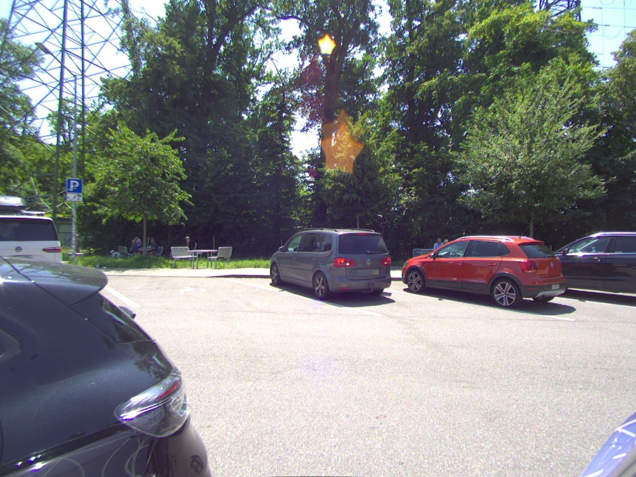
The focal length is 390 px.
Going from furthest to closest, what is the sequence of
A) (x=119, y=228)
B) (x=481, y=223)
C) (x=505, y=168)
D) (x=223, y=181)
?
(x=119, y=228), (x=223, y=181), (x=481, y=223), (x=505, y=168)

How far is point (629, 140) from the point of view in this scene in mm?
21764

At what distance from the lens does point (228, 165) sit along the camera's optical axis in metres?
25.8

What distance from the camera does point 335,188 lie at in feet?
59.6

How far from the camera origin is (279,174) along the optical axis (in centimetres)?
2895

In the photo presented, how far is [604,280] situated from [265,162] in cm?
2042

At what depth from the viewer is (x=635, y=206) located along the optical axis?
19906 mm

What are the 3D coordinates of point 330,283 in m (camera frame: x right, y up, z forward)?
(0.28, -0.97, 8.86)

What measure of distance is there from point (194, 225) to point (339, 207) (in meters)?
15.8

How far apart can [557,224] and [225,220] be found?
19.7 metres

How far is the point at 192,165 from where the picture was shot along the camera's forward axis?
31.1m

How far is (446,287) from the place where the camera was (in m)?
9.63

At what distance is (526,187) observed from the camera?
54.7 feet

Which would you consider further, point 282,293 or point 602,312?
point 282,293

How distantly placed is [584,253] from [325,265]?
6.37 meters

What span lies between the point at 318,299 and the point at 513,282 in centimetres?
415

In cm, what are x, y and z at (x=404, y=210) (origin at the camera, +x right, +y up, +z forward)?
(586, 181, 2672)

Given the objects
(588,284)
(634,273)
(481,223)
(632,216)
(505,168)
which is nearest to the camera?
(634,273)

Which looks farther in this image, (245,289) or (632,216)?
(632,216)

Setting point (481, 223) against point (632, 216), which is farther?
point (481, 223)

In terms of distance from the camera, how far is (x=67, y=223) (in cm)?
3795

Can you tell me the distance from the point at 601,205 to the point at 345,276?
61.6 ft

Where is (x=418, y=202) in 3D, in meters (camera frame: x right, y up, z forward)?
(6.17, 2.12, 24.41)
